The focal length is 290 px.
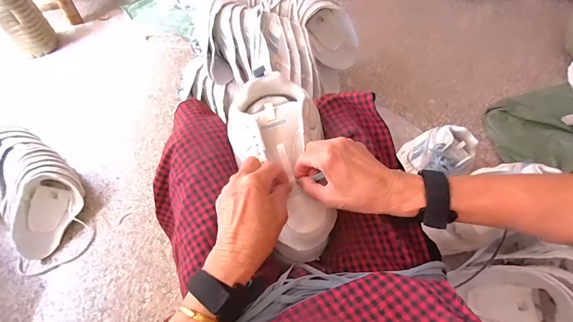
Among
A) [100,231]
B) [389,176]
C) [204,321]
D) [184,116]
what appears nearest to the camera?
[204,321]

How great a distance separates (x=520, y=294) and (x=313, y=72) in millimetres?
706

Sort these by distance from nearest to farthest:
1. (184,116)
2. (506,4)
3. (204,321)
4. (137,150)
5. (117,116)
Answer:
(204,321)
(184,116)
(137,150)
(117,116)
(506,4)

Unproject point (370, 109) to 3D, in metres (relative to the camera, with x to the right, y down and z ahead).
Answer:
(0.116, -0.071, 0.407)

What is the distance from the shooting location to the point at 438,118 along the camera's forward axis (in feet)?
3.29

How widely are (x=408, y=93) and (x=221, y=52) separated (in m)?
0.70

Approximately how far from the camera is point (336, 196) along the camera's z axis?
0.34 m

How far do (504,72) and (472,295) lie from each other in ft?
3.53

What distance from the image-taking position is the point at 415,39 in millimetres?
1277

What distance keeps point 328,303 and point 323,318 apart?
0.02 metres

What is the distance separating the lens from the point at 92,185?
921 millimetres

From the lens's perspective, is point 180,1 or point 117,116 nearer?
point 117,116

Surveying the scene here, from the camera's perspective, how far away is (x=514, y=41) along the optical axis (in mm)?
1294

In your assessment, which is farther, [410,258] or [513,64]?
[513,64]

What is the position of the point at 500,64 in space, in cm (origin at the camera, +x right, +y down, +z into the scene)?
(95.2, -42.6, 130.6)

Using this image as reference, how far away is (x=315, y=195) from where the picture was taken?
1.171 feet

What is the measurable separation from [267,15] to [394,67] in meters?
0.61

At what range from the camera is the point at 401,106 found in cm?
106.6

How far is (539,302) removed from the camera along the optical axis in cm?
63.5

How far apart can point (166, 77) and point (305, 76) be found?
0.70 m

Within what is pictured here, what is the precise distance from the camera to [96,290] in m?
0.73

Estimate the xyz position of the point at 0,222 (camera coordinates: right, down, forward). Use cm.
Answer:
(-80.9, 17.5, 82.2)

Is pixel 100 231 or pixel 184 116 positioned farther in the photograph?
pixel 100 231
